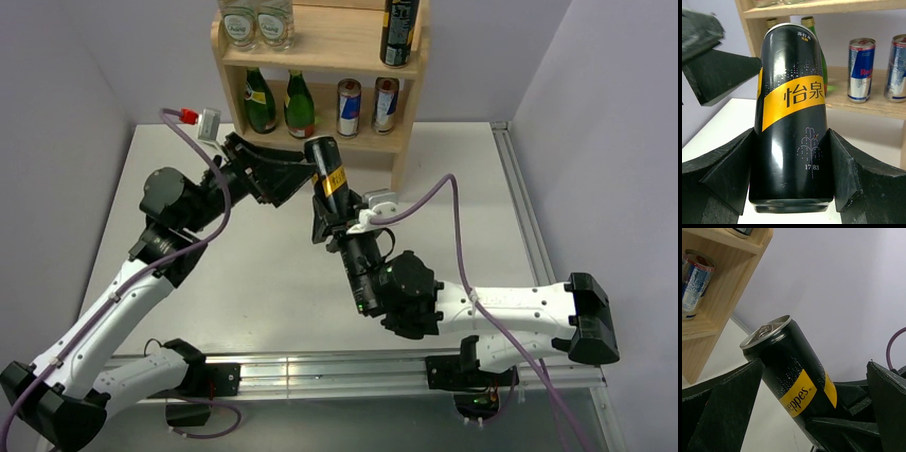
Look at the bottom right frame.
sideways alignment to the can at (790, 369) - left 2 centimetres
